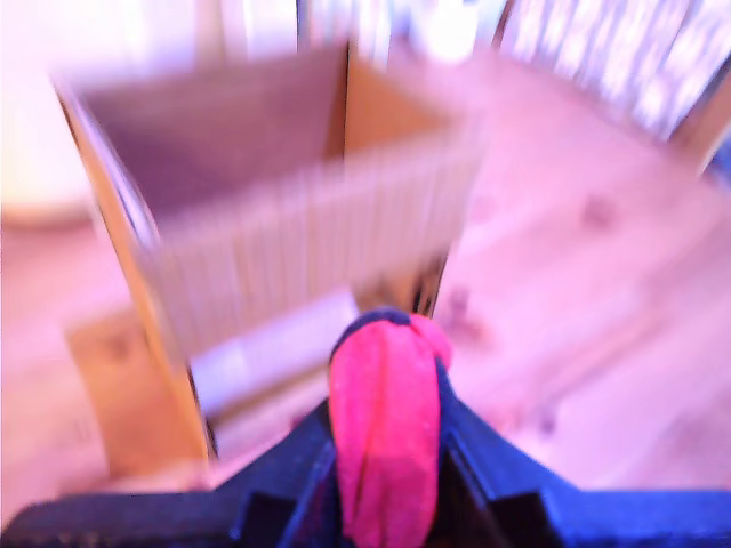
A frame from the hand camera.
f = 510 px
Measured from the camera, the point at (58, 476) is 28.5cm away.
Relative to the camera, the point at (225, 445) sits at a depth of 29.8cm.
The footbag at (383, 438) has a depth from the camera of 8.3cm.
Seen from the camera, of the point at (495, 322) and the point at (599, 161) the further one is the point at (599, 161).
Seen from the camera, the point at (227, 130) lies at a depth of 27.1cm.
The picture puts the point at (258, 210) at a depth of 18.3cm.
